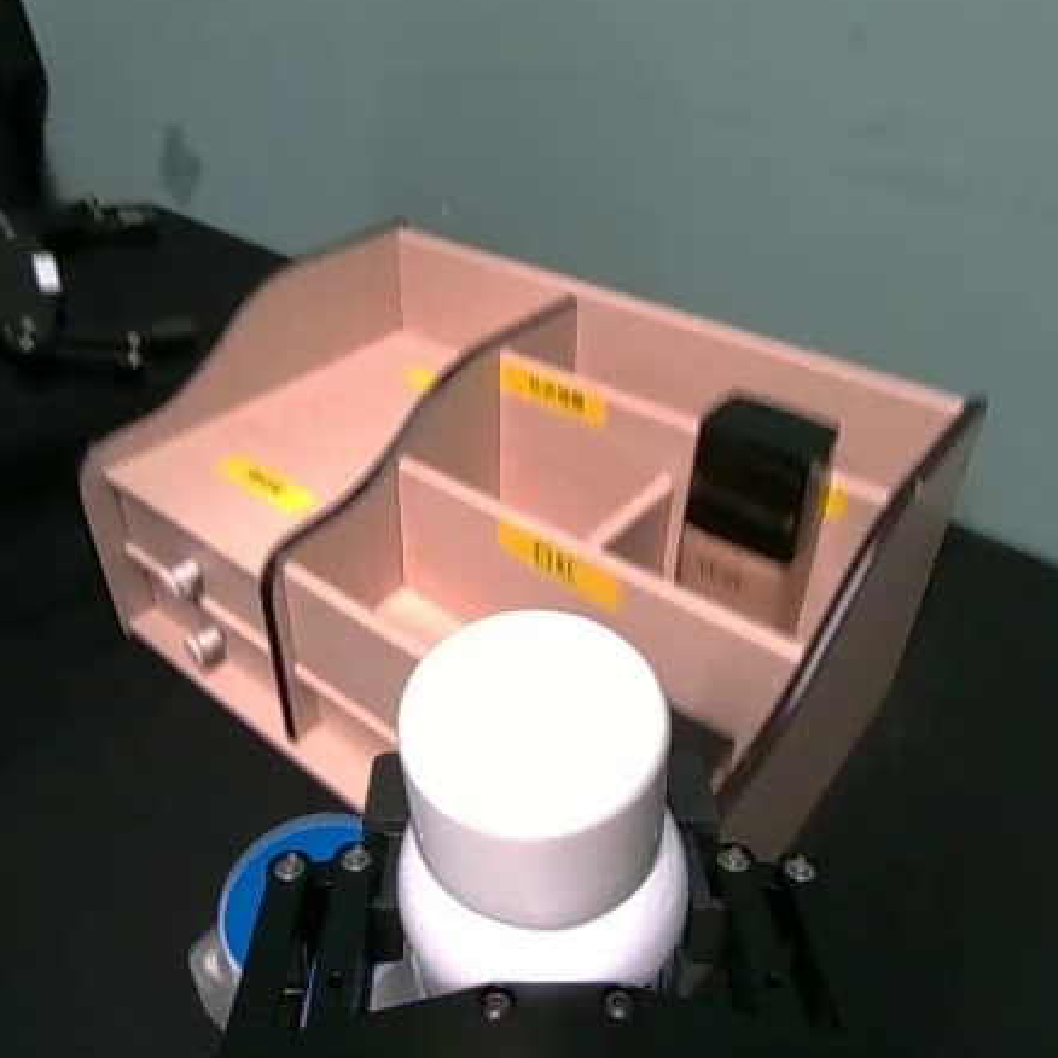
Looking through the camera, the white cap at pixel (535,725) is about 12.2 cm away.
The estimated width of the white cap at pixel (535,725) is 3.2 cm.
